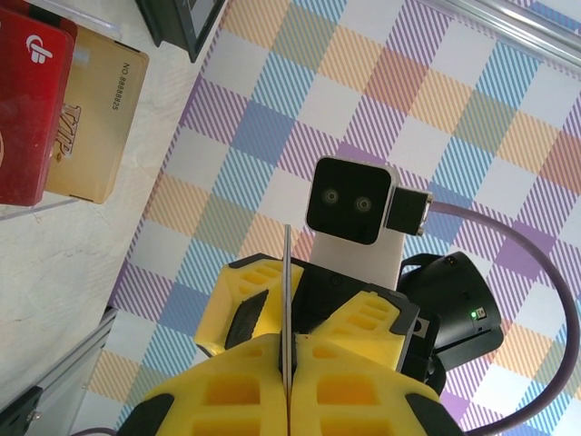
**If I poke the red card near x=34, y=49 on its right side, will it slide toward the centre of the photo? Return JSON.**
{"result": "no"}

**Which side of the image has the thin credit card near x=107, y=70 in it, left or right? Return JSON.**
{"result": "left"}

